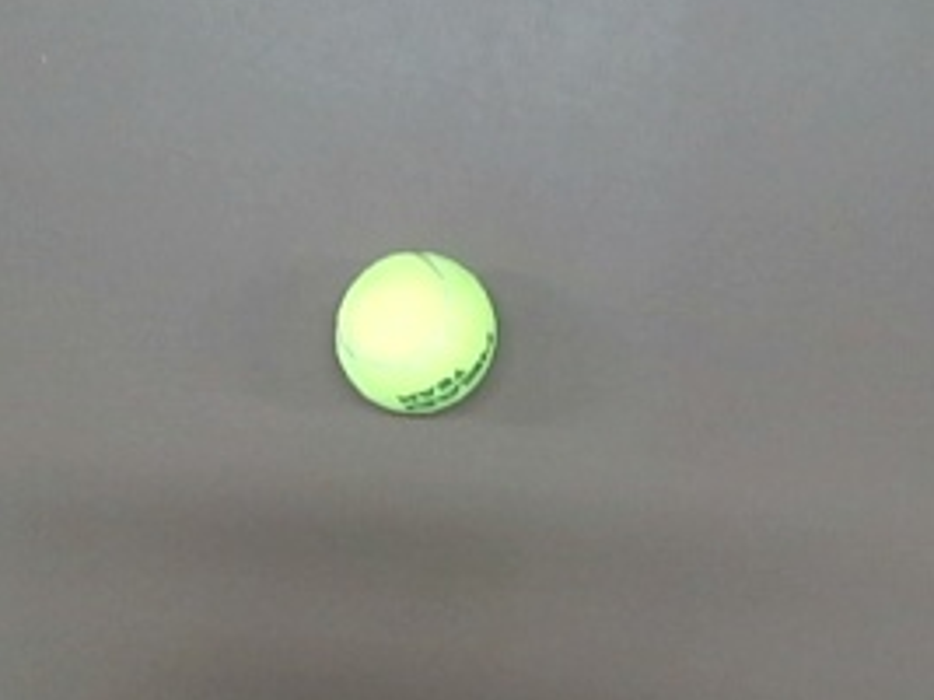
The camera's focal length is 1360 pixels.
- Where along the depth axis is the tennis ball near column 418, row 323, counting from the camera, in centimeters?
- Roughly 53.9 centimeters from the viewpoint.
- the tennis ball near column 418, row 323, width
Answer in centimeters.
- Around 6.4 centimeters across.
